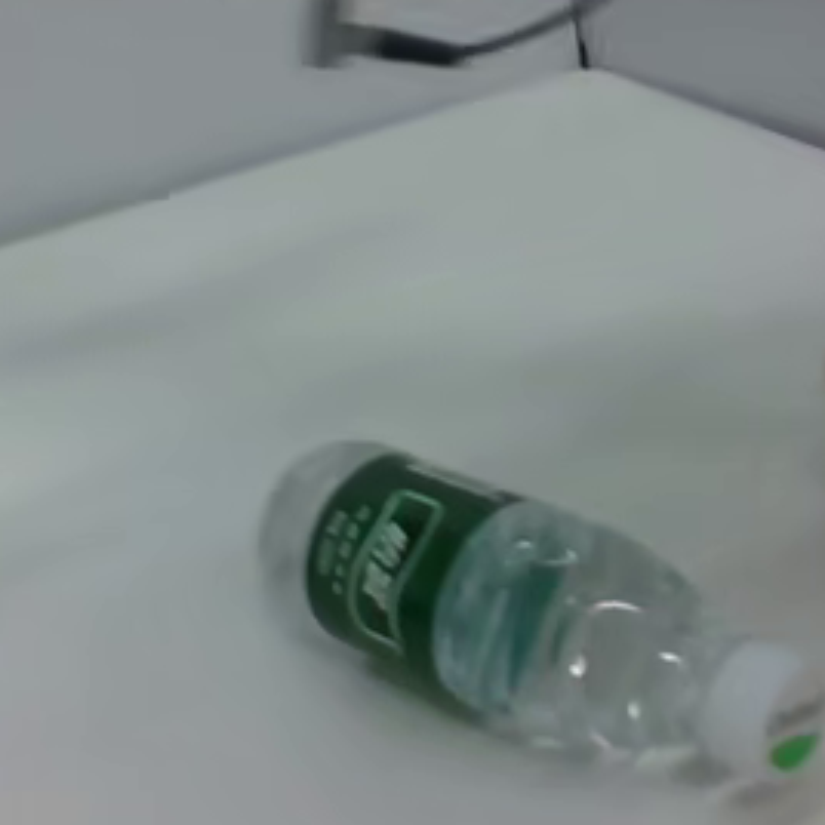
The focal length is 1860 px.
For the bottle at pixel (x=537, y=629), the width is 63mm.
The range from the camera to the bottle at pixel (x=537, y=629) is 483mm.
